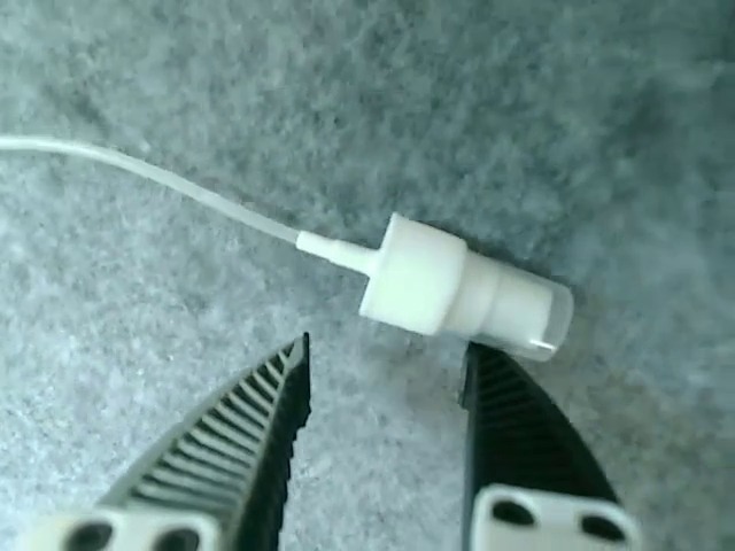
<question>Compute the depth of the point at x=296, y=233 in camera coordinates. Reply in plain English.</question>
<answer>In camera coordinates, the point at x=296, y=233 has a depth of 12.3 centimetres.</answer>
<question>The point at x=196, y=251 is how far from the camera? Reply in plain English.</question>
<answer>The distance between the lens and the point at x=196, y=251 is 12.9 centimetres.</answer>
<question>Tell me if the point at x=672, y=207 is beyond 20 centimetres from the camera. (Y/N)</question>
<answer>N.</answer>
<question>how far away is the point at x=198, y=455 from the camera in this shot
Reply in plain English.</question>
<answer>The camera sees the point at x=198, y=455 at a depth of 8.9 centimetres.</answer>
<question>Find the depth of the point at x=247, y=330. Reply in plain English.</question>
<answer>The estimated depth of the point at x=247, y=330 from the camera is 13.6 centimetres.</answer>
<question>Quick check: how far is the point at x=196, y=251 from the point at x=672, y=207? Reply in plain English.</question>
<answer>As the crow flies, the point at x=196, y=251 to the point at x=672, y=207 is 10.8 centimetres.</answer>
